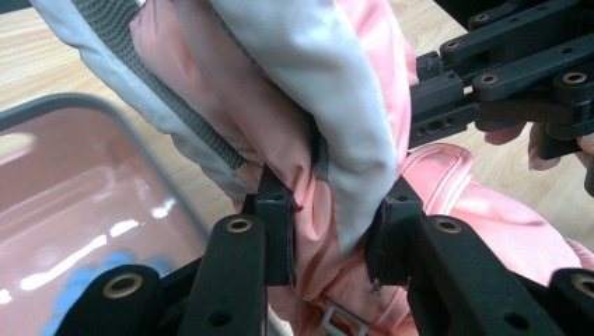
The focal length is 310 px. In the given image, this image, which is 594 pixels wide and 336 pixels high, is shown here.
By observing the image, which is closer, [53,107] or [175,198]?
[53,107]

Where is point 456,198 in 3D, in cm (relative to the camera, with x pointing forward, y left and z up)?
(11.1, -5.8, -1.1)

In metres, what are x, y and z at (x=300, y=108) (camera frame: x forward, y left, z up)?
(0.080, -0.001, 0.016)

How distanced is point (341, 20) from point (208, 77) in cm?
3.7

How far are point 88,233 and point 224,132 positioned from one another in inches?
8.74

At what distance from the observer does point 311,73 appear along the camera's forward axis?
0.202ft

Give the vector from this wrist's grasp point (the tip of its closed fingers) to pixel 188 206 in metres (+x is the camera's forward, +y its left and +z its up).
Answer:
(0.161, 0.108, -0.027)

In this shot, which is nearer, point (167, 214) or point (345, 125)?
point (345, 125)

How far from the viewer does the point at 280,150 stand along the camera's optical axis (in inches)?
3.23

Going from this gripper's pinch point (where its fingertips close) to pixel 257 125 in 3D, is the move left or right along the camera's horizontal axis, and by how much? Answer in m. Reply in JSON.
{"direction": "left", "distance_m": 0.020}

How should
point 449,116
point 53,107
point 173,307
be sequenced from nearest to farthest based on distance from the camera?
point 173,307, point 449,116, point 53,107

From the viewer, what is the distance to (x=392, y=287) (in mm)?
89

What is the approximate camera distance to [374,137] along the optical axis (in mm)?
69

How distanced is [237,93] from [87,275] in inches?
9.28

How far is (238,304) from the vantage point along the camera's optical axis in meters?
0.05

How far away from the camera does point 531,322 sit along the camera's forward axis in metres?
0.05

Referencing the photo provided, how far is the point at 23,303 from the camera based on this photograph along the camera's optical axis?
216 mm

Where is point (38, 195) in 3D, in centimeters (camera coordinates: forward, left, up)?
(24.6, 21.1, -2.2)

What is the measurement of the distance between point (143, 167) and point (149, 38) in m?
0.23

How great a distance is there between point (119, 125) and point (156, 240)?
0.330 feet

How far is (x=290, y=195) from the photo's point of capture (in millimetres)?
83

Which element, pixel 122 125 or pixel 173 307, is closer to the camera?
pixel 173 307

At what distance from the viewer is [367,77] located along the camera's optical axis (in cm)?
6.4

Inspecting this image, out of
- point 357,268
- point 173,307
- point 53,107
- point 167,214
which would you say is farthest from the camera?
point 167,214

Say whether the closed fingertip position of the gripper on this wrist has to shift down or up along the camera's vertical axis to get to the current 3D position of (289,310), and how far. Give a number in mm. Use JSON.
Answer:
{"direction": "down", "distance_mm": 50}

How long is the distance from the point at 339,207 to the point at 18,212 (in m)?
0.28

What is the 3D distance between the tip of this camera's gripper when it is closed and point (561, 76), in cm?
10.1
